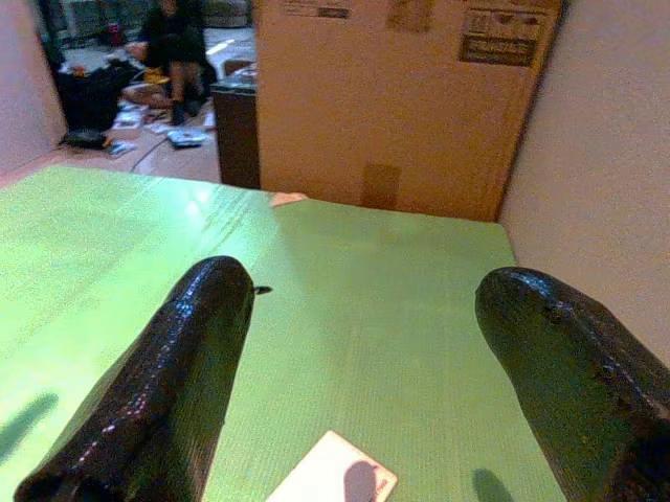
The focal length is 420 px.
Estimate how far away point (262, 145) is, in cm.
57.5
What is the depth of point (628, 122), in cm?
29.4
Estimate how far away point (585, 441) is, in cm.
6.9
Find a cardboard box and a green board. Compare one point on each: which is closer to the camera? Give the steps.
Cardboard box: pixel (394, 104), depth ~ 50.7 cm
Green board: pixel (366, 349), depth ~ 34.4 cm
Compare the depths: 34.4 < 50.7
Closer to the camera: green board
